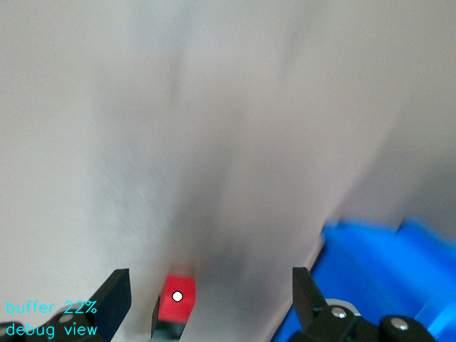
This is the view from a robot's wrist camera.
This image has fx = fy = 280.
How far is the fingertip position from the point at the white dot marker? 193mm
